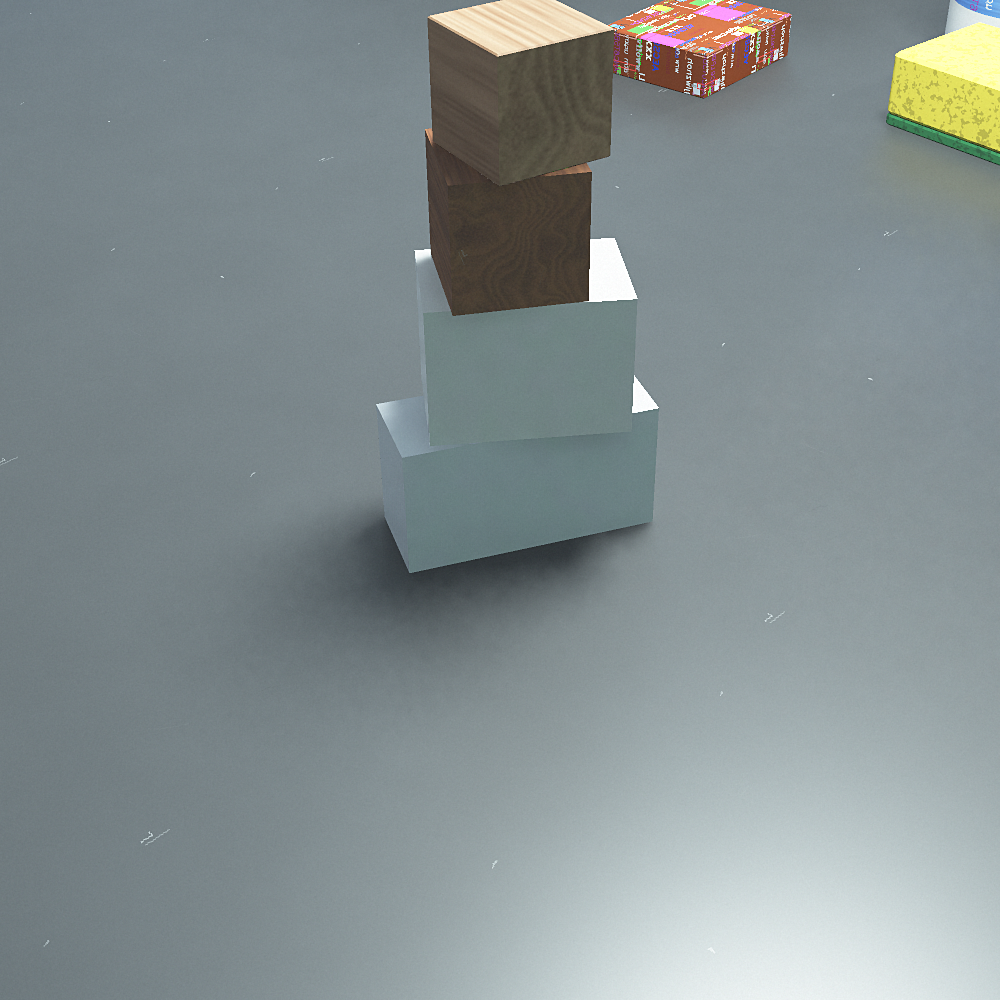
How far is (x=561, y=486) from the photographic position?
1.698 feet

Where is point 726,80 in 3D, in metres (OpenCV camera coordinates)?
(0.131, -0.242, 0.872)

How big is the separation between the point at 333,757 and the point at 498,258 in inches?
6.20

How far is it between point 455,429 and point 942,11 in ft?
2.103

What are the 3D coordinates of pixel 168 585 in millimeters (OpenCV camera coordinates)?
(-113, 29, 515)

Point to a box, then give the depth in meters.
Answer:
(699, 44), 0.859 meters

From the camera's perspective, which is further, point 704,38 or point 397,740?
point 704,38

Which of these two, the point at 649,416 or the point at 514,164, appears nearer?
the point at 514,164

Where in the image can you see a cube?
(508, 235)

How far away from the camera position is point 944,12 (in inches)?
38.38

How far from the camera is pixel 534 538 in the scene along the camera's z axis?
0.527 meters

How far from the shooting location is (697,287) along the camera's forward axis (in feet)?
2.233

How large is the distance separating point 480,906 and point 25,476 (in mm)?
267

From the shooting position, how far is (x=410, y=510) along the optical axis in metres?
0.503

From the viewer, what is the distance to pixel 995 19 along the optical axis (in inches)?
33.36

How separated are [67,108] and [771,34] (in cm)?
41.2

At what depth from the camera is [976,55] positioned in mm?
799

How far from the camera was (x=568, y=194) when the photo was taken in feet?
1.468

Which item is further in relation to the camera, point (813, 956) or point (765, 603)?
point (765, 603)
